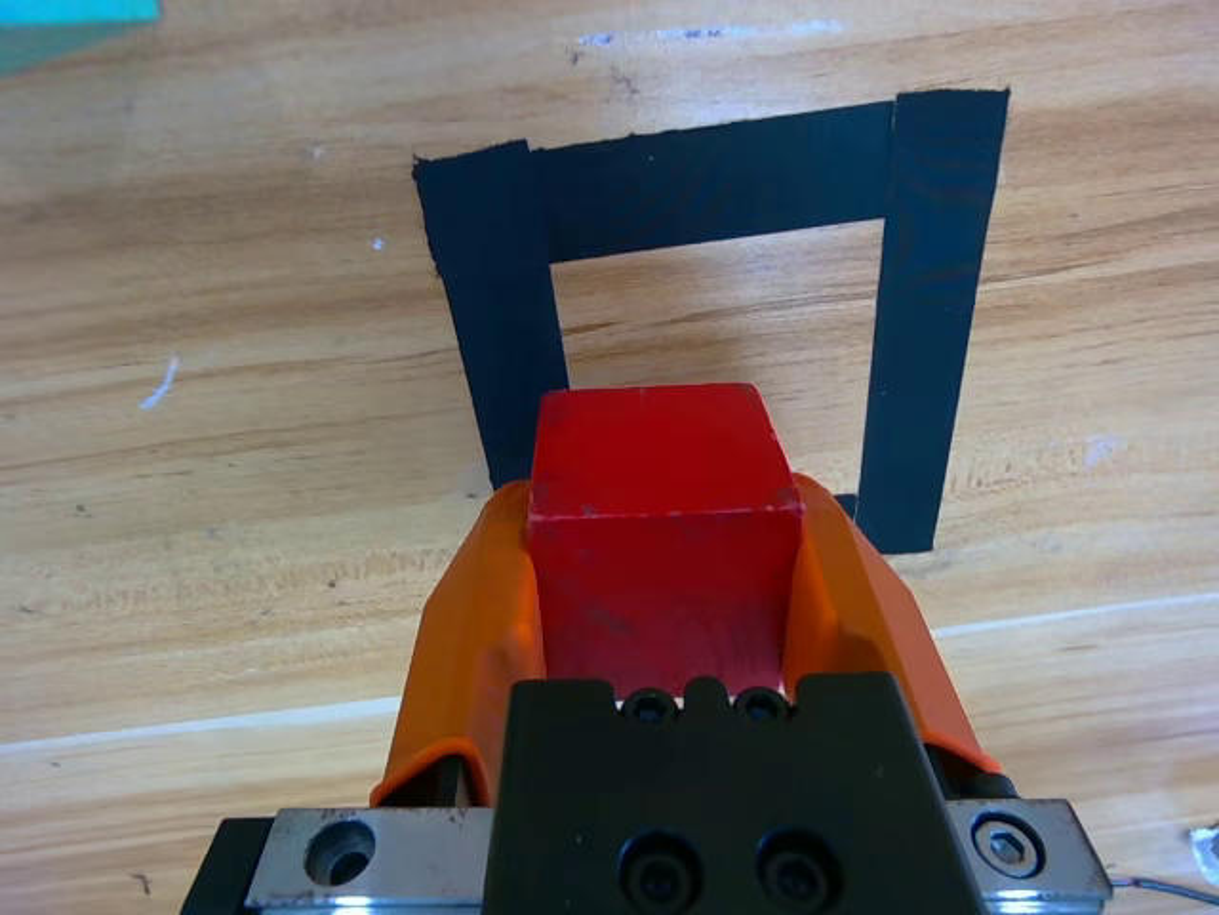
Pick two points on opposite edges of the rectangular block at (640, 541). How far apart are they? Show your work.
Real size: about 3.9 cm
Edge pixels: (530, 546), (798, 534)
Size in pixels = sqrt((798 - 530)^2 + (546 - 534)^2) = 268 px
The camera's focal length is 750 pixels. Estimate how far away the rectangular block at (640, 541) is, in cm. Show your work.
Depth = focal length * real size / size in pixels = 750 * 3.9 / 268 = 10.9 cm
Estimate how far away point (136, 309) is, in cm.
13.8
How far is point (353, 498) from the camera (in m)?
0.163
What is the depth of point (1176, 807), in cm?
25.2
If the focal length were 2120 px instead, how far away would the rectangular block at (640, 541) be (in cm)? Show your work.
Depth = focal length * real size / size in pixels = 2120 * 3.9 / 268 = 30.9 cm
